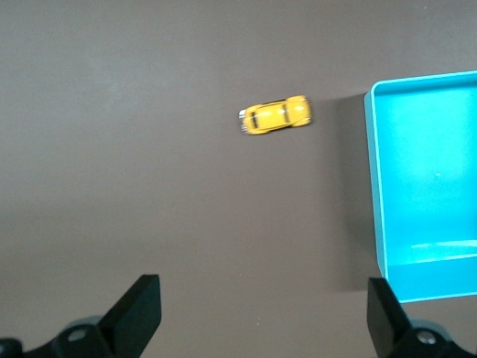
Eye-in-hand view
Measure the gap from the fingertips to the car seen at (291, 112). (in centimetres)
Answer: 42.7 cm
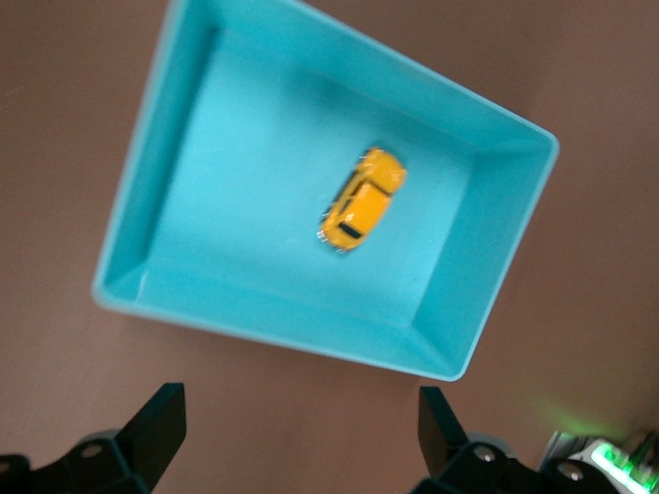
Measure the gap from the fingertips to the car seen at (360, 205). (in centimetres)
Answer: 24.6 cm
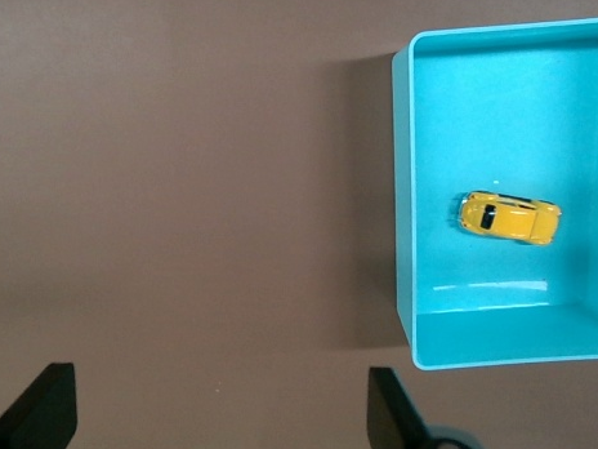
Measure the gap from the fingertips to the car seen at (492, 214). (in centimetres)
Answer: 44.8 cm
